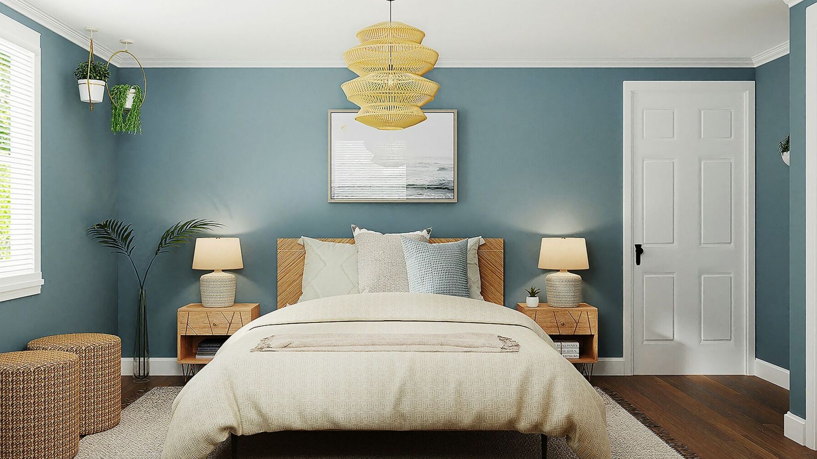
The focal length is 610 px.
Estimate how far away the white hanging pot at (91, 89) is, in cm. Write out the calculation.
Edges: (77, 85), (105, 85)
Actual span ≈ 18.7 cm
Span in pixels = 105 − 77 = 28 px
Depth = focal length × actual span / span in pixels = 610 × 18.7 / 28 = 407.4 cm
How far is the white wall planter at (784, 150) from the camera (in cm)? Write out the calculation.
Edges: (786, 135), (786, 165)
Actual span ≈ 19.8 cm
Span in pixels = 165 − 135 = 30 px
Depth = focal length × actual span / span in pixels = 610 × 19.8 / 30 = 402.6 cm
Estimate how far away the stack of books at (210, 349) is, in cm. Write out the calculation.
Edges: (195, 357), (225, 339)
Actual span ≈ 25.8 cm
Span in pixels = √((225 − 195)² + (357 − 339)²) = 35 px
Depth = focal length × actual span / span in pixels = 610 × 25.8 / 35 = 449.7 cm
